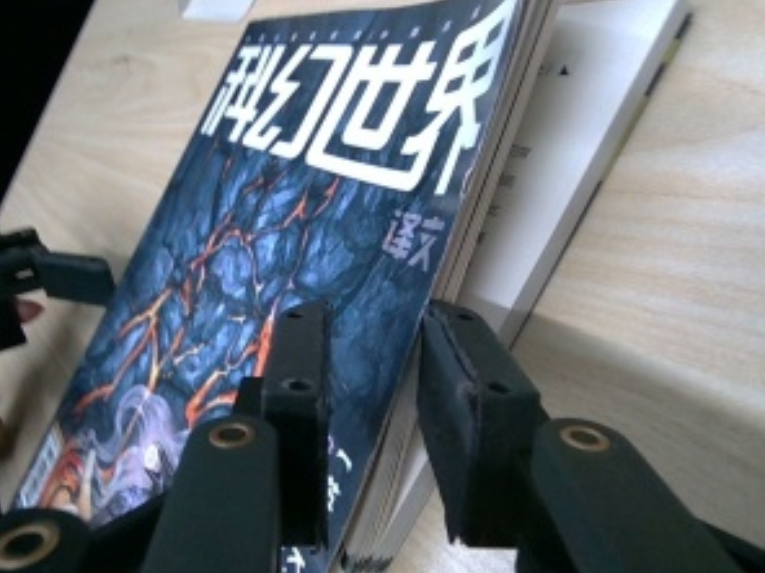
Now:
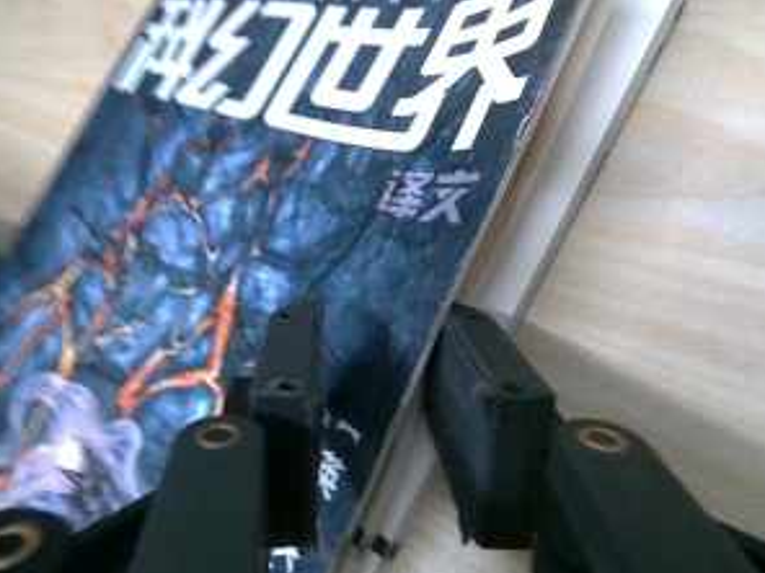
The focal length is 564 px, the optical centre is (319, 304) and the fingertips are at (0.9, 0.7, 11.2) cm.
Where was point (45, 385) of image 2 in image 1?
[138, 396]
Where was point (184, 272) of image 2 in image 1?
[238, 301]
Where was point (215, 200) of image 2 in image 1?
[264, 235]
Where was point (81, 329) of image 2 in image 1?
[164, 349]
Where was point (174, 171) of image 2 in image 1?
[236, 209]
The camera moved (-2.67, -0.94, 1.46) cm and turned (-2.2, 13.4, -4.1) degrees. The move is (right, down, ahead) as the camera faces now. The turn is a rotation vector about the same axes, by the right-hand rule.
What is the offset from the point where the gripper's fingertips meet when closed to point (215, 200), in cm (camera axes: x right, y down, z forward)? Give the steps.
Match in image 1: (264, 235)
Lens distortion: small
Without the rotation = (264, 235) rotated by (2.2, -13.4, 4.1) degrees = (131, 200)
Parallax in x = 131 − 215 = -84 px
Pixels from centre = 131 − 319 = -188 px
Depth = (focal length × move right − pixels from centre × move ahead) ÷ parallax = (564 × (-2.67) − (-188) × 1.46) ÷ (-84) = (-1505.88 − (-274.48)) ÷ (-84) = -1231.4 ÷ (-84) = 14.7 cm
Right of the camera = (x − centre x) × depth ÷ focal length = (215 − 319) × 14.7 ÷ 564 = -2.7 cm
Down from the camera = (y − centre y) × depth ÷ focal length = (200 − 304) × 14.7 ÷ 564 = -2.7 cm
Offset = (right, down, depth) − fingertips = (-2.7, -2.7, 14.7) − (0.9, 0.7, 11.2) = (-3.6, -3.4, 3.5) cm
Between the fingers? no
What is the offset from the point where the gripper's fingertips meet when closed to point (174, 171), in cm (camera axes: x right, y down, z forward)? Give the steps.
Match in image 1: (236, 209)
Lens distortion: small
Without the rotation = (236, 209) rotated by (2.2, -13.4, 4.1) degrees = (101, 169)
Parallax in x = 101 − 174 = -73 px
Pixels from centre = 101 − 319 = -218 px
Depth = (focal length × move right − pixels from centre × move ahead) ÷ parallax = (564 × (-2.67) − (-218) × 1.46) ÷ (-73) = (-1505.88 − (-318.28)) ÷ (-73) = -1187.6 ÷ (-73) = 16.3 cm
Right of the camera = (x − centre x) × depth ÷ focal length = (174 − 319) × 16.3 ÷ 564 = -4.2 cm
Down from the camera = (y − centre y) × depth ÷ focal length = (171 − 304) × 16.3 ÷ 564 = -3.8 cm
Offset = (right, down, depth) − fingertips = (-4.2, -3.8, 16.3) − (0.9, 0.7, 11.2) = (-5.1, -4.5, 5.1) cm
Between the fingers? no
